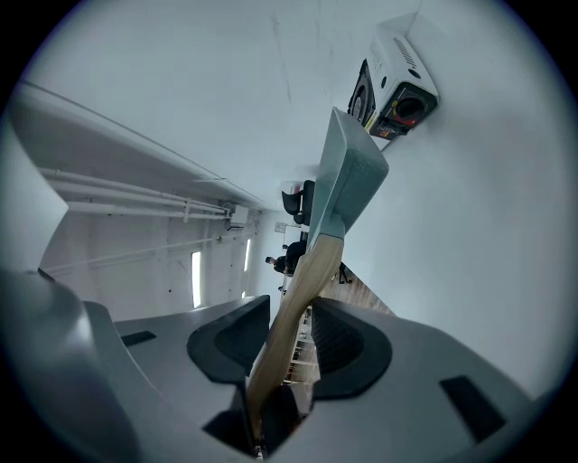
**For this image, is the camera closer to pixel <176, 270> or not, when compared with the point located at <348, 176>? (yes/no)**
No.

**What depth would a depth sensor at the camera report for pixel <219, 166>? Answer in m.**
About 1.33 metres.

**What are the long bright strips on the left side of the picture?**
Ceiling lights

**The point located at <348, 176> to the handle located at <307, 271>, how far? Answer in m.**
About 0.07 metres.

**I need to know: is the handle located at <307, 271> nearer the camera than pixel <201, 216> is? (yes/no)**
Yes.

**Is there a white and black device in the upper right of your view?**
Yes, there is.

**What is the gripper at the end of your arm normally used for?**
It is used to grasp and hold objects.

